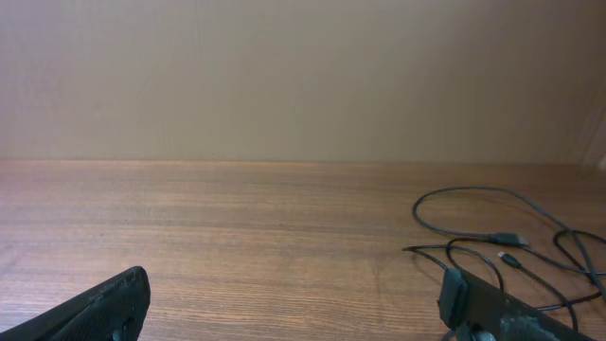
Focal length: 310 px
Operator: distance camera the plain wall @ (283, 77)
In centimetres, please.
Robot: 56.8 centimetres.
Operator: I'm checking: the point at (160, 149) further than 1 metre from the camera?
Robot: No.
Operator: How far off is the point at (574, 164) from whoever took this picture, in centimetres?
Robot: 59.6 centimetres.
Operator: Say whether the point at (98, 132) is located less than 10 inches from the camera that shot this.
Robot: No.
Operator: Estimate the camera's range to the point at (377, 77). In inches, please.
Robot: 21.9 inches.
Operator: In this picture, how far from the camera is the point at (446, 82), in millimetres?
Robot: 554 millimetres.
